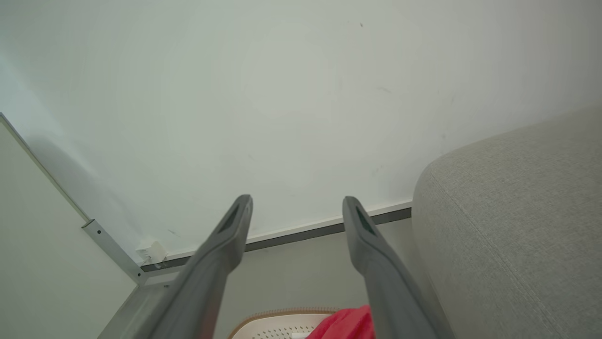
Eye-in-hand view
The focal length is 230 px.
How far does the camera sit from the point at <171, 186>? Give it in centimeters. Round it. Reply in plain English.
The point at <171, 186> sits 82 centimeters from the camera.

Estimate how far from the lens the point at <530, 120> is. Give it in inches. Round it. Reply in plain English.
The distance between the lens and the point at <530, 120> is 23 inches.

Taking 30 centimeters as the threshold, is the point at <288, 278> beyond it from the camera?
yes

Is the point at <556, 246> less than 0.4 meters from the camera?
yes

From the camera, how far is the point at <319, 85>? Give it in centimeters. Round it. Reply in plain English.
From the viewpoint of this photo, the point at <319, 85> is 60 centimeters away.

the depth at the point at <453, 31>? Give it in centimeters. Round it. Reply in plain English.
The point at <453, 31> lies at roughly 51 centimeters from the camera.

